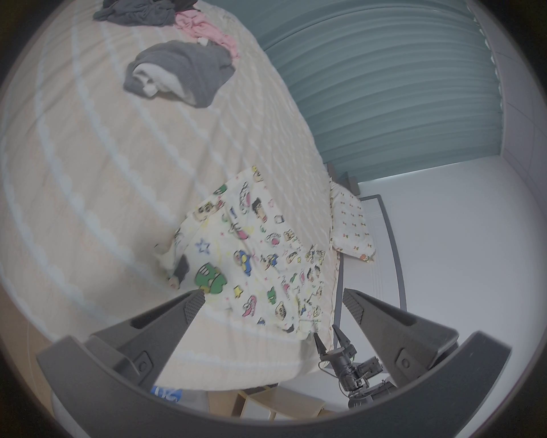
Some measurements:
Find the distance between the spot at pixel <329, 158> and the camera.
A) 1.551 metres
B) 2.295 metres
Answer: A)
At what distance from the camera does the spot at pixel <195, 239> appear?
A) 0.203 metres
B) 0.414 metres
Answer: A)
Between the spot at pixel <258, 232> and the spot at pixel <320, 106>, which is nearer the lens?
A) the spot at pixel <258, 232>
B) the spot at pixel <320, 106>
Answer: A)
